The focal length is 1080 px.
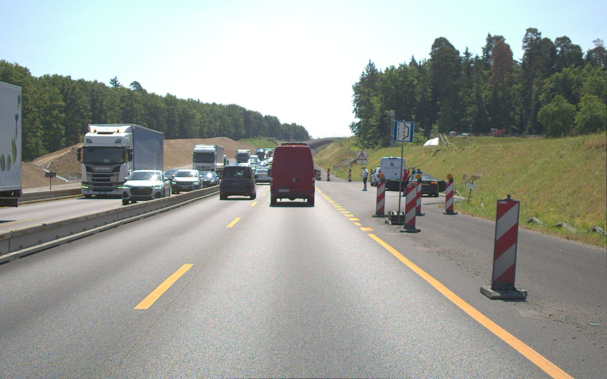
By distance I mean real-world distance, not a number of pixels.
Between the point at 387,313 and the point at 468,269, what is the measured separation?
225 inches

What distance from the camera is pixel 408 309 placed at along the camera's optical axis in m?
12.3

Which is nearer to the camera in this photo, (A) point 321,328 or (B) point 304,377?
(B) point 304,377

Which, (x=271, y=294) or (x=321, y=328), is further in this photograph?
(x=271, y=294)

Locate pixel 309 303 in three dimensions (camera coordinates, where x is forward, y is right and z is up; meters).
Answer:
(12.71, 0.09, -1.38)

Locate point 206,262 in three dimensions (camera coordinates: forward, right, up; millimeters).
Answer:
(18314, -1611, -1299)

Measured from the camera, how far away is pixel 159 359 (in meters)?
8.95

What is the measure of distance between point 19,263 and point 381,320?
862 centimetres

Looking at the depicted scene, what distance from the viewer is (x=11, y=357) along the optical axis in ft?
29.3

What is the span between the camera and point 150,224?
3057 cm

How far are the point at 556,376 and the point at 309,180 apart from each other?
38.2 metres

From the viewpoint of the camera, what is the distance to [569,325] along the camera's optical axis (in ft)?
36.4

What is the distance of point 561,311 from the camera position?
1228 centimetres

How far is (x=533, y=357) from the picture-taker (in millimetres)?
9135

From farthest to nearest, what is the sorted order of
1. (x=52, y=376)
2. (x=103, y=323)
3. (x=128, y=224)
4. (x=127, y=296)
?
1. (x=128, y=224)
2. (x=127, y=296)
3. (x=103, y=323)
4. (x=52, y=376)

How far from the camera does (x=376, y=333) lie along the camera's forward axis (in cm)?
1048

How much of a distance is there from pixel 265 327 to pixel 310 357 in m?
1.89

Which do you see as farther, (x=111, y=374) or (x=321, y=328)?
(x=321, y=328)

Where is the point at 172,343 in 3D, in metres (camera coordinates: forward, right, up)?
(9.59, -1.14, -1.39)

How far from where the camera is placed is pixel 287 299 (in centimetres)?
1310

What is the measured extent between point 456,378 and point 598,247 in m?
16.3

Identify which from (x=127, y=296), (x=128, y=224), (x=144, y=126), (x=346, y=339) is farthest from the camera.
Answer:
(x=144, y=126)

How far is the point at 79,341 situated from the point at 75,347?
23 cm
